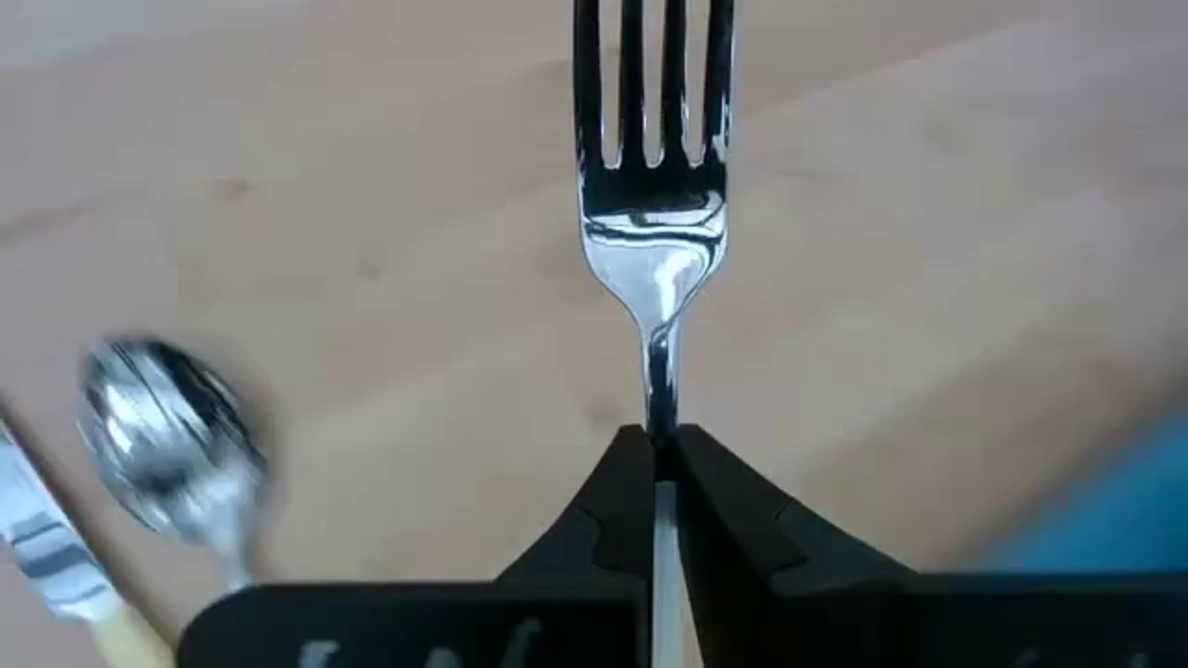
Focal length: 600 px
> How long is the spoon, as best you can tell, in centimeters? No need to be exact. Format: JSON
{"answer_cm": 7}
> Estimate how far from the lens the wooden table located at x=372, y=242 is. Measure in centimeters. No need to be exact. Format: JSON
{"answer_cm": 20}
> Give the depth of the spoon relative to the camera. Measure in centimeters. No need to be exact. Format: JSON
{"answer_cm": 17}
> Who's closer to the camera, the pale handle or the fork? Format: JSON
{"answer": "fork"}
